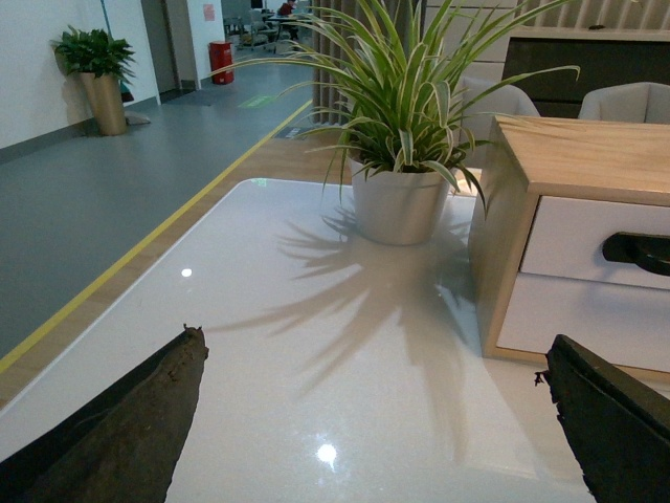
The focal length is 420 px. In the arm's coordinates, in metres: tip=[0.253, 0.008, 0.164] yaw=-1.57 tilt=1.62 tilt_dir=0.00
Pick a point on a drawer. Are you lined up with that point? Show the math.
Drawer: at (571, 236)
Spot straight below the gripper: below the image
Gap right in the image ≈ 0.201 m
Gap up in the image ≈ 0.249 m
Image right, in the arm's axes = (cos(yaw), sin(yaw)) = (cos(-1.57), sin(-1.57)) = (0.001, -1.000)
Image up, in the arm's axes = (-sin(yaw), cos(yaw)) = (1.000, 0.001)
Move = gap right × image right + gap up × image up = 0.201 × (0.001, -1.000) + 0.249 × (1.000, 0.001) = (0.249, -0.201) m
Target = tip + move = (0.253, 0.008) + (0.249, -0.201) = (0.502, -0.193) m
Distance to move = √(0.249² + (-0.201)²) = 0.320 m
Lined up (within 0.02 m)? 0.320 ≥ 0.02, so no
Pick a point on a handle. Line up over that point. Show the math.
Handle: at (639, 253)
Spot straight below the gripper: below the image
Gap right in the image ≈ 0.245 m
Gap up in the image ≈ 0.223 m
Image right, in the arm's axes = (cos(yaw), sin(yaw)) = (cos(-1.57), sin(-1.57)) = (0.001, -1.000)
Image up, in the arm's axes = (-sin(yaw), cos(yaw)) = (1.000, 0.001)
Move = gap right × image right + gap up × image up = 0.245 × (0.001, -1.000) + 0.223 × (1.000, 0.001) = (0.223, -0.245) m
Target = tip + move = (0.253, 0.008) + (0.223, -0.245) = (0.476, -0.237) m
Distance to move = √(0.223² + (-0.245)²) = 0.331 m
Lined up before the move (within 0.02 m)? 0.331 ≥ 0.02, so no
